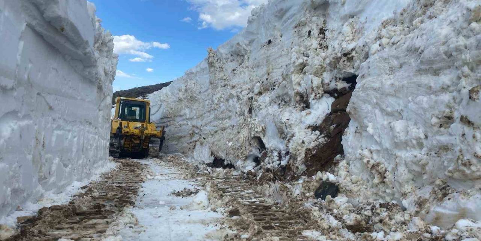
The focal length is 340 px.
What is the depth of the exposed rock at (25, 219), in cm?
372.0
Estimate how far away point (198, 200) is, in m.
5.000
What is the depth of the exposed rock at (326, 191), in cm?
484.8
